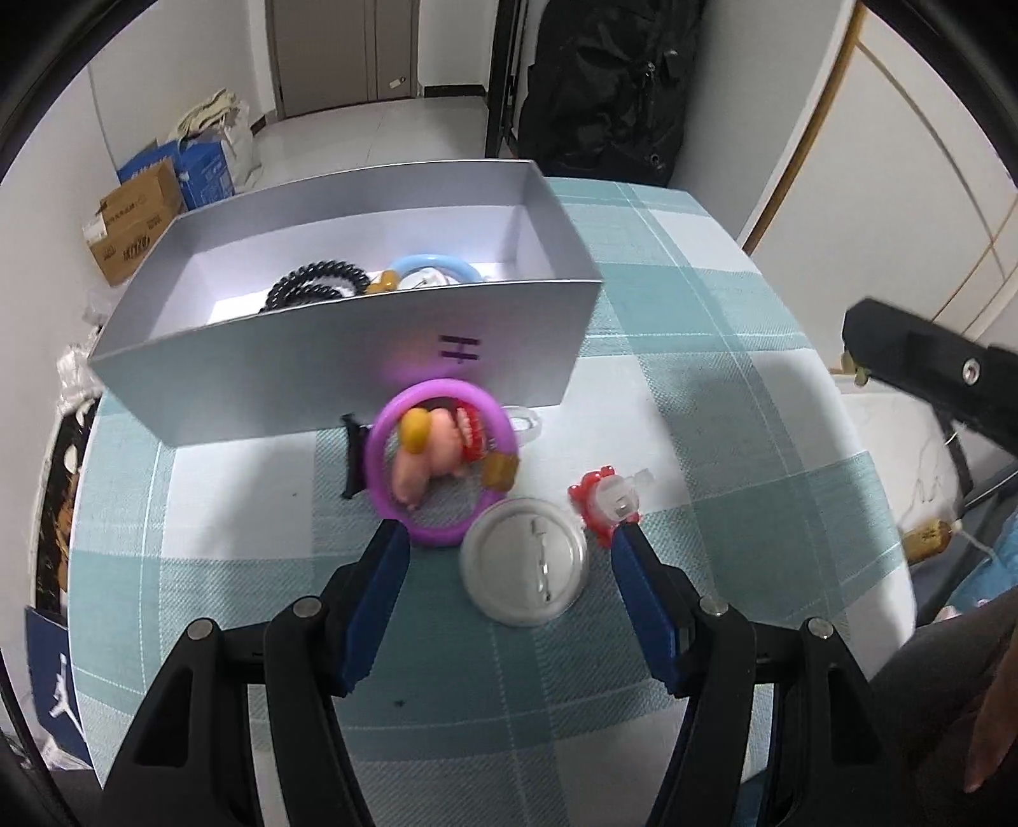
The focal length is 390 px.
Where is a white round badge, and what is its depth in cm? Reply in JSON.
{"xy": [525, 570], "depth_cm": 11.8}
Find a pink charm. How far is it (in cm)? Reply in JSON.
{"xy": [439, 471], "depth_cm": 12.5}
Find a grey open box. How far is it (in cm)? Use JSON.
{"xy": [357, 357], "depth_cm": 11.0}
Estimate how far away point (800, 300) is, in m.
0.42
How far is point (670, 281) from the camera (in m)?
0.21
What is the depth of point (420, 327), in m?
0.11
